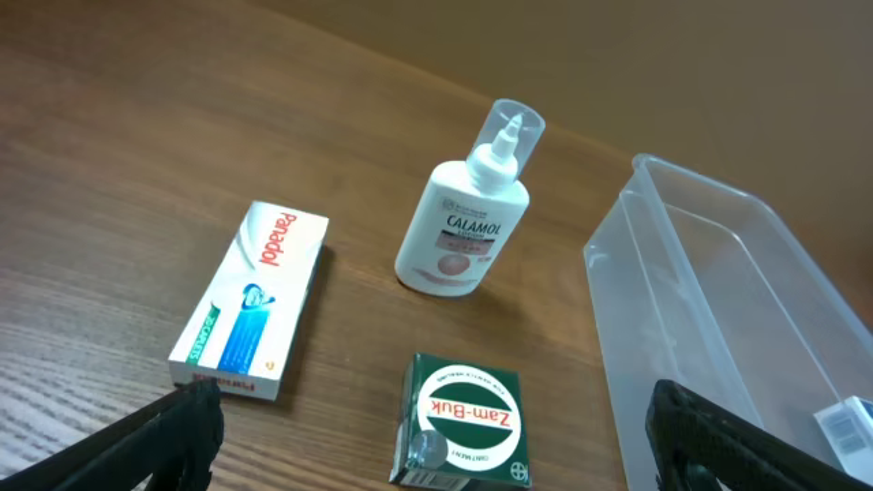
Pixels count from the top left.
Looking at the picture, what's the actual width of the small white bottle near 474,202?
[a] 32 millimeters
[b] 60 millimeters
[b] 60 millimeters
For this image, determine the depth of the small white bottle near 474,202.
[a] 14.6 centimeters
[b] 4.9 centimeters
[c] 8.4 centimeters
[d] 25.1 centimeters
[d] 25.1 centimeters
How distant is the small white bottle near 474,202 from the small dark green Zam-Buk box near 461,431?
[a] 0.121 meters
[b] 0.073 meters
[a] 0.121 meters
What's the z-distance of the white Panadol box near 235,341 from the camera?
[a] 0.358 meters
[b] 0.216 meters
[b] 0.216 meters
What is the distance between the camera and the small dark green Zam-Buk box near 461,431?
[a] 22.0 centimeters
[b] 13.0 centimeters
[a] 22.0 centimeters
